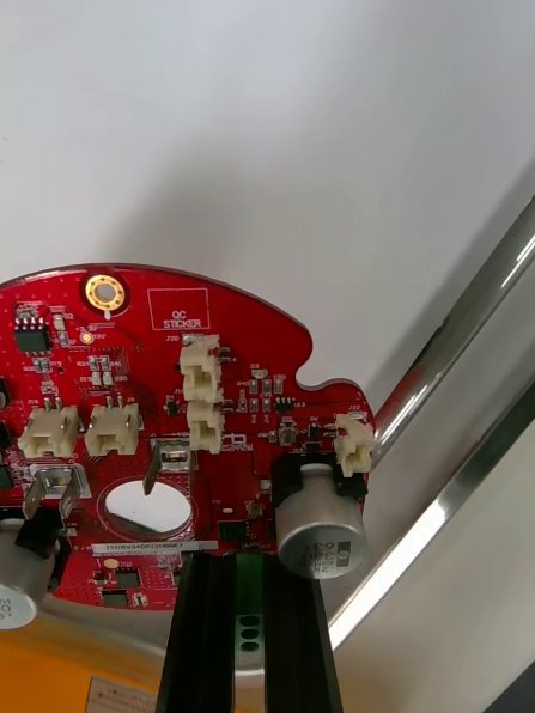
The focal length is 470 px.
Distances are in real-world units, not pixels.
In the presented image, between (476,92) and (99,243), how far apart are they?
0.116 metres

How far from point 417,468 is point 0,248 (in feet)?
0.459

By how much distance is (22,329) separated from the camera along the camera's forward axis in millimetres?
79

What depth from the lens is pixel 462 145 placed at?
13.8 cm

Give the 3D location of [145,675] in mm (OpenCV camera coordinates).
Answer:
(-49, 127, 186)

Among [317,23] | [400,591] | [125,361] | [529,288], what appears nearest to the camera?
[125,361]

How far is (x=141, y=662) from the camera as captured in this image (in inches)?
7.34

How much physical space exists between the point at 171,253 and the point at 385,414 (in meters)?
0.088

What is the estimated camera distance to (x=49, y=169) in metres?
0.122

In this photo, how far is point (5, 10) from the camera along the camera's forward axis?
109 mm

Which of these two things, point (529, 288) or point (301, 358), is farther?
point (529, 288)

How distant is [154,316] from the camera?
80 mm

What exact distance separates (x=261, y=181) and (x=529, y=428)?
0.138 metres

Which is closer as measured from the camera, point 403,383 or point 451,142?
point 451,142

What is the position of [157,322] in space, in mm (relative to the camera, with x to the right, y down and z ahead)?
(-19, -6, 80)

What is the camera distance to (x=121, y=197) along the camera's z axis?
0.418ft

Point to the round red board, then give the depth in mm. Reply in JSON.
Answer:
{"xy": [159, 384], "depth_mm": 86}

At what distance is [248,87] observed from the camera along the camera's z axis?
0.124 metres
